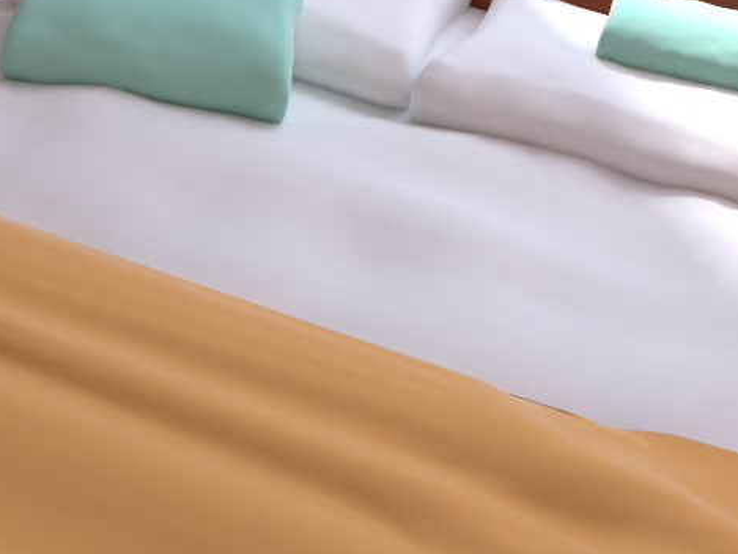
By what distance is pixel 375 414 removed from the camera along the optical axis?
4.54 ft

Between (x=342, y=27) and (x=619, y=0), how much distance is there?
455 millimetres

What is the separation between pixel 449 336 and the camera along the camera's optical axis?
156 cm

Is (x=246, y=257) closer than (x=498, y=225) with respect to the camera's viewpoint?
Yes

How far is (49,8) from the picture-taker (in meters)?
1.94

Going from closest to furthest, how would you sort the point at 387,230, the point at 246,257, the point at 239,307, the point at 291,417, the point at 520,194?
the point at 291,417
the point at 239,307
the point at 246,257
the point at 387,230
the point at 520,194

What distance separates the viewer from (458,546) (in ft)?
4.09

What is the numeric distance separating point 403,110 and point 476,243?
1.43 feet

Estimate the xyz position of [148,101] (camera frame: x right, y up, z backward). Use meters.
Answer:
(-0.31, 0.25, -1.95)

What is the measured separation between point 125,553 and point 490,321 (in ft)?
1.92

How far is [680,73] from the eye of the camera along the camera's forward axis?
7.07 ft

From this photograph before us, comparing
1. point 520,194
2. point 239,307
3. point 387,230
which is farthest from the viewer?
point 520,194

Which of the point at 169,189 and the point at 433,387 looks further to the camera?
the point at 169,189

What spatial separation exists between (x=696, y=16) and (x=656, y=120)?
0.27 metres

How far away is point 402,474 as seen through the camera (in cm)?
130

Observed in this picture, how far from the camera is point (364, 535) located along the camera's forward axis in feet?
4.05

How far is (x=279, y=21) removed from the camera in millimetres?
2036

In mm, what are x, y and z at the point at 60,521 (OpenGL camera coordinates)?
(-267, -212, -1203)

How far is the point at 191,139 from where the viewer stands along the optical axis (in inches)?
73.7

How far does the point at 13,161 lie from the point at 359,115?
554 millimetres

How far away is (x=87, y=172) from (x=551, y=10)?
952mm

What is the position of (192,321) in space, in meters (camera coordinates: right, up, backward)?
(-0.19, -0.05, -1.46)

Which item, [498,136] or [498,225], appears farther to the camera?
[498,136]
